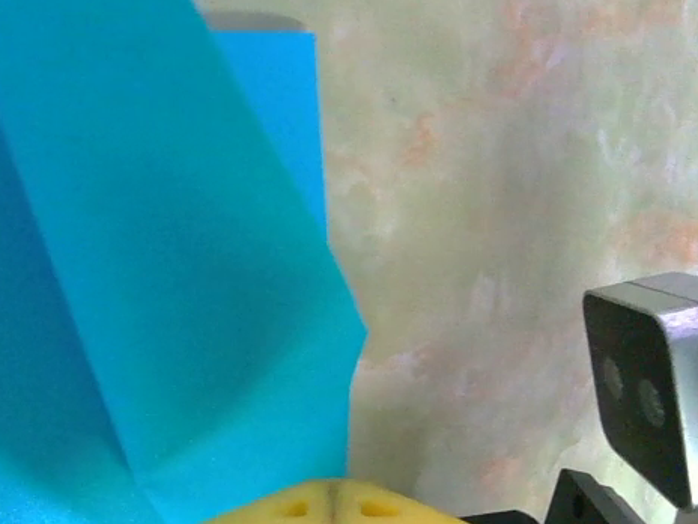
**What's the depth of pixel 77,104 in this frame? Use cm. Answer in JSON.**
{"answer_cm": 8.2}

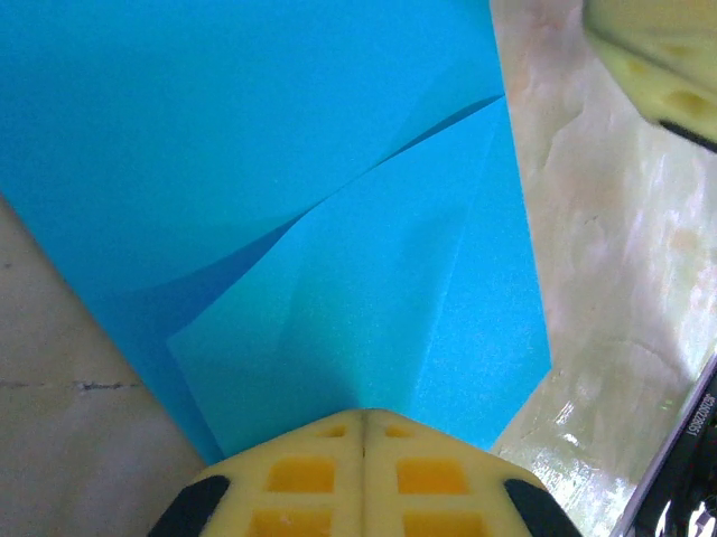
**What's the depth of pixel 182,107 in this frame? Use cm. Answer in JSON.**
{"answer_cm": 6.2}

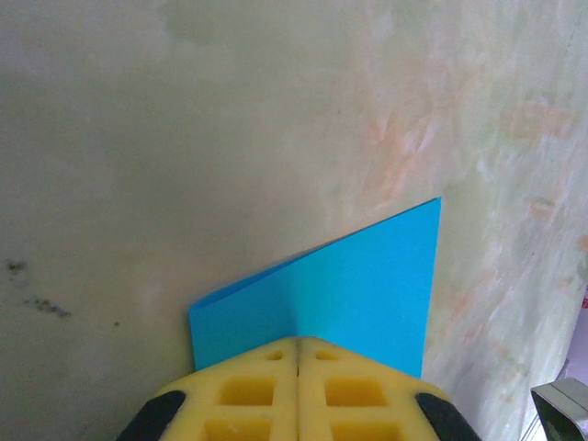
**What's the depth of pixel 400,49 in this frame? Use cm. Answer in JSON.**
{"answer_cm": 9.4}

